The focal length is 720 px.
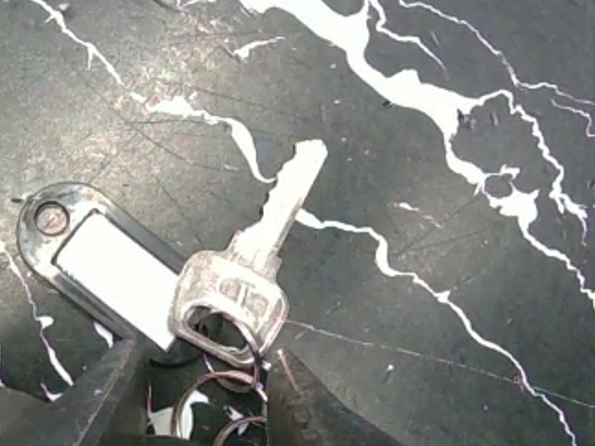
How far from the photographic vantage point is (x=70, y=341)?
0.146 m

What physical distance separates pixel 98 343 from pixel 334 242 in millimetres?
57

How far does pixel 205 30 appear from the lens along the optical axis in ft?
0.525

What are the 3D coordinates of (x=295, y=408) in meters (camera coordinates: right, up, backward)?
(0.000, -0.027, -0.105)

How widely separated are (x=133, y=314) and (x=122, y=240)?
1.6cm

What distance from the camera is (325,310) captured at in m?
0.162

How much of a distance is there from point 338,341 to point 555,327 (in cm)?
5.4

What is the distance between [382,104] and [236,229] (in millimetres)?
45

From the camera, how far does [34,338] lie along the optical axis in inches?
5.68

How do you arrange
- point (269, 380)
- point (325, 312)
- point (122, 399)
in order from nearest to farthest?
point (122, 399)
point (269, 380)
point (325, 312)

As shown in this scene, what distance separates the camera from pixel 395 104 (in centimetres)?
17.1

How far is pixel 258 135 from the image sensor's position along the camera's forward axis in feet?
0.529

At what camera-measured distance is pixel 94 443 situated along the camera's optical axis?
87 mm

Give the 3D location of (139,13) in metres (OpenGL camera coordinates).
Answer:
(-0.034, 0.045, -0.156)

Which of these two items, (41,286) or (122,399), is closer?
(122,399)

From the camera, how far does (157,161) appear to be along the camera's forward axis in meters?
0.155

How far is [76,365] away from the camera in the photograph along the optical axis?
14.6 cm

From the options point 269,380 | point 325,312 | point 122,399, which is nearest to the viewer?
point 122,399

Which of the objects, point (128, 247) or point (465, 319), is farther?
point (465, 319)

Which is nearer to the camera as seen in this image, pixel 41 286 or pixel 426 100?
pixel 41 286

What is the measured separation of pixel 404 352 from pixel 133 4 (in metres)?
0.098

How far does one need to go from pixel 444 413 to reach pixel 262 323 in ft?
0.162

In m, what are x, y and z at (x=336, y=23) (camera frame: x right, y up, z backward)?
(0.008, 0.045, -0.169)
